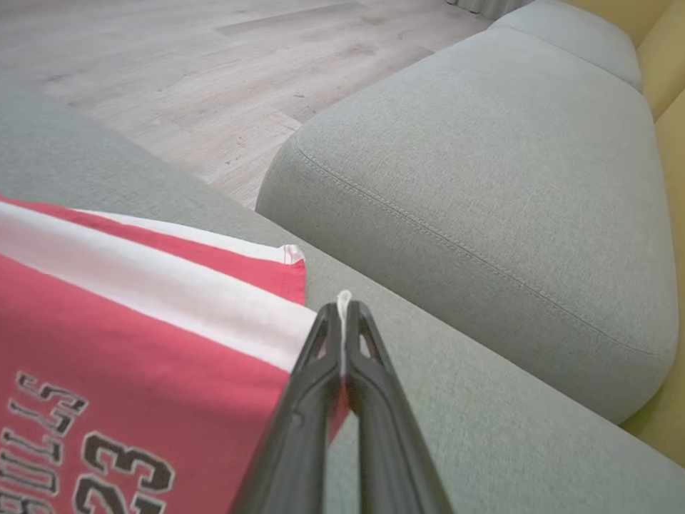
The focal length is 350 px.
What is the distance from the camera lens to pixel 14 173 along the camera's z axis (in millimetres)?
268

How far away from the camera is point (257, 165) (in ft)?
3.121

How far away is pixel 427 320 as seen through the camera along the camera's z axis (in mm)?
282

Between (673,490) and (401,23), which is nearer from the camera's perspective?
(673,490)

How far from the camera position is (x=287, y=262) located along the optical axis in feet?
0.889

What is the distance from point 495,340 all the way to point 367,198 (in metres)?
0.223

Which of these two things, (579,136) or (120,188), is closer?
(120,188)

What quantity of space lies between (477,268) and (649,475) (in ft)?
0.745

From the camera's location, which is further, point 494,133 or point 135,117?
point 135,117

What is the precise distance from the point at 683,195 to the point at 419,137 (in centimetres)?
53.6

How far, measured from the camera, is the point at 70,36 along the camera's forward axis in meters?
1.208

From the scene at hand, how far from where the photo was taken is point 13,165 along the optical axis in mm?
275

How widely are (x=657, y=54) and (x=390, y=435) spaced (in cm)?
186.9

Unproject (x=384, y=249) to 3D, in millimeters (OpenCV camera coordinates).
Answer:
(51, -9, 427)

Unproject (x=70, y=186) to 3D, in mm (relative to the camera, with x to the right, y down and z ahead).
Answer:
(-212, -55, 273)

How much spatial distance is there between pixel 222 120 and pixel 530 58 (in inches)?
32.21

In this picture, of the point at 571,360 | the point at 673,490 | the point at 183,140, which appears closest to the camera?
the point at 673,490

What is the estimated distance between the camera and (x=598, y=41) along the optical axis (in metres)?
1.314

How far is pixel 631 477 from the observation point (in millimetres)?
226

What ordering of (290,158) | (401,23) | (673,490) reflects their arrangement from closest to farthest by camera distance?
(673,490) → (290,158) → (401,23)

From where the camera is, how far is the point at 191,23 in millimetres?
1474

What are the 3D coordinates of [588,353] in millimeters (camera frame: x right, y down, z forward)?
(266, 104, 371)

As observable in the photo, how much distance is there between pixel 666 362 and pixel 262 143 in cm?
97.5
